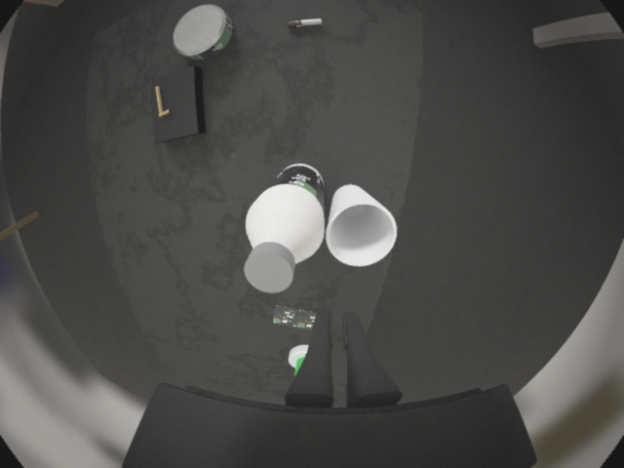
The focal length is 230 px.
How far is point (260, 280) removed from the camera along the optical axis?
137mm

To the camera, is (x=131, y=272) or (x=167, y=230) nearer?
(x=167, y=230)

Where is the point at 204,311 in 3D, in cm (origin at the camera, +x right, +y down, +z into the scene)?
(-23.7, 17.0, 45.0)

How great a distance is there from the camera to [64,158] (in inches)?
39.15

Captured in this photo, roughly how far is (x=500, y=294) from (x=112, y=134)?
2236 millimetres

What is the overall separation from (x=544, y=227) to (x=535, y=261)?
0.301m

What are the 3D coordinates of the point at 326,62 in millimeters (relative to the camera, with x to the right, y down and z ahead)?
(19, -227, 248)

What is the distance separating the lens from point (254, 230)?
0.537 feet

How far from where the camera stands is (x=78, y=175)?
106.2cm

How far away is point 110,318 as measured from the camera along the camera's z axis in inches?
68.36

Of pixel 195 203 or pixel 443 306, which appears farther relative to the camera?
pixel 443 306

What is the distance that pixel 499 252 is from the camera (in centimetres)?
118.5

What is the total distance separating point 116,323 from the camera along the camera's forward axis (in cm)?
175.7

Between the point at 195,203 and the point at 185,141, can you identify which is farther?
the point at 195,203

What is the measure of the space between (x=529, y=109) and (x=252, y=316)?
67.11 inches

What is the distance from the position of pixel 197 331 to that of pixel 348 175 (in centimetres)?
49.6

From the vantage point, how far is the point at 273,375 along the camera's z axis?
54.9 centimetres

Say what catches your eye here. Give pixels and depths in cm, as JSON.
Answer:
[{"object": "battery", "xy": [304, 22], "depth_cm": 21.4}, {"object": "can", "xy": [203, 32], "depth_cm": 19.8}, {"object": "hex key", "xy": [160, 103], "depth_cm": 24.5}, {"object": "cup", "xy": [359, 227], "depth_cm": 30.8}, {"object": "bottle", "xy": [285, 225], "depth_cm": 15.7}, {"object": "card", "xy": [293, 317], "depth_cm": 43.7}]
